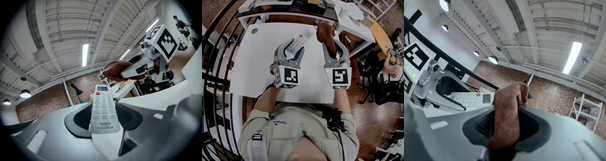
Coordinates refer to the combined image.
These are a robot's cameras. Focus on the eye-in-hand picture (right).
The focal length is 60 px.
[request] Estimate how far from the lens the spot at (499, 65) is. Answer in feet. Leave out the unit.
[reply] 15.1
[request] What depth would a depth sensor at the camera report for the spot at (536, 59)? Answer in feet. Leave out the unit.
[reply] 7.6
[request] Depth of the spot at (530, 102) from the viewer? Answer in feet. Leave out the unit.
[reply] 8.4
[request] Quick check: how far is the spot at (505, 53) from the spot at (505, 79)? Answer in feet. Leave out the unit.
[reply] 5.3
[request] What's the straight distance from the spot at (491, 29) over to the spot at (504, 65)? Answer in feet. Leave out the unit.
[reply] 8.0
